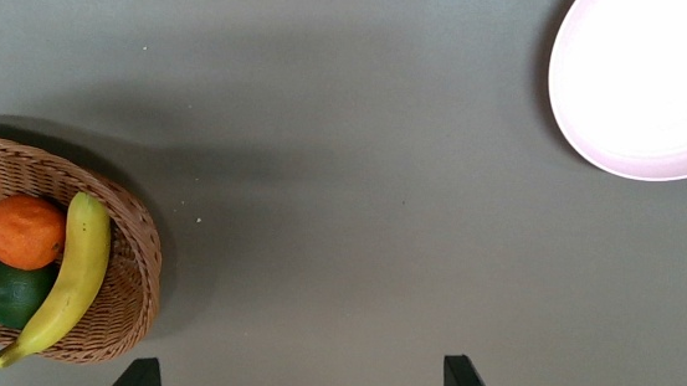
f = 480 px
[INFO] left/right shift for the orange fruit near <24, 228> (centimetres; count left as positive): +28
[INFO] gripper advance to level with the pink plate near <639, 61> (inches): 10
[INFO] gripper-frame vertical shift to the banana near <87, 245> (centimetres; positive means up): -3
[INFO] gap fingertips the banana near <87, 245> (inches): 15
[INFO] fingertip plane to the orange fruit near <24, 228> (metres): 0.29
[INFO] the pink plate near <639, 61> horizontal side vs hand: right
